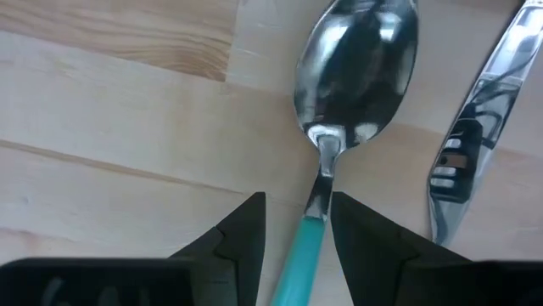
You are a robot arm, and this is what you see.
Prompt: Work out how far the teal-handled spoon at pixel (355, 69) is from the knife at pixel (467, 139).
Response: about 2.2 inches

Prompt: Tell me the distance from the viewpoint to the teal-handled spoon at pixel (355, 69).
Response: about 3.6 inches

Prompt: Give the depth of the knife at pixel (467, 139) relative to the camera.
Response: about 4.2 inches

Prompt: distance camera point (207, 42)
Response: about 3.9 inches

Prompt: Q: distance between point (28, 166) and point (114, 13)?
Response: about 3.0 inches

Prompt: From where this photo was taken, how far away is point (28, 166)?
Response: about 4.6 inches

